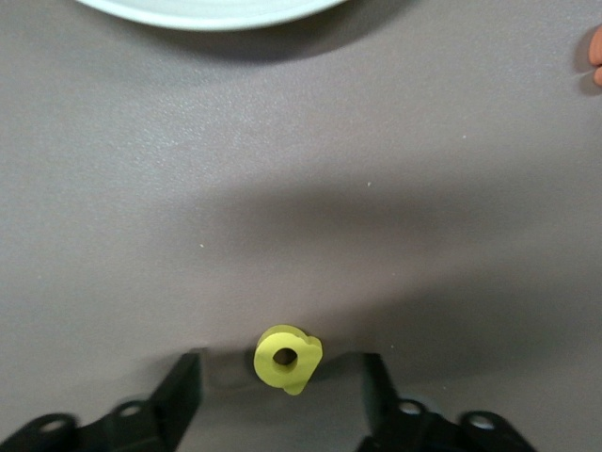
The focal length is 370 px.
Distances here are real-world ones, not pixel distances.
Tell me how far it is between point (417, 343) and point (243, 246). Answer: It's about 8.5 cm.
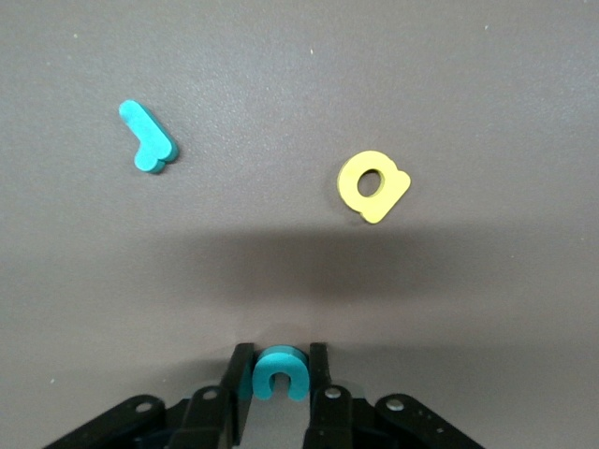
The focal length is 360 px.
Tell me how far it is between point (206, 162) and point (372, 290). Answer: It's about 8.7 cm.
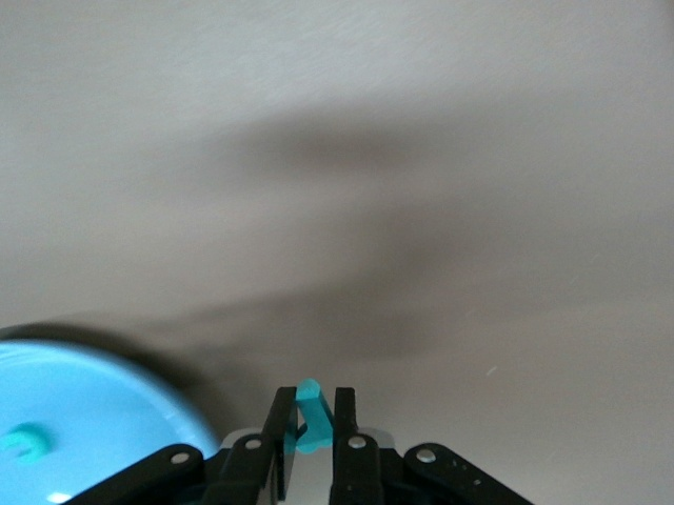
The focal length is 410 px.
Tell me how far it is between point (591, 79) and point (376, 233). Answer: It's about 12.1 cm.
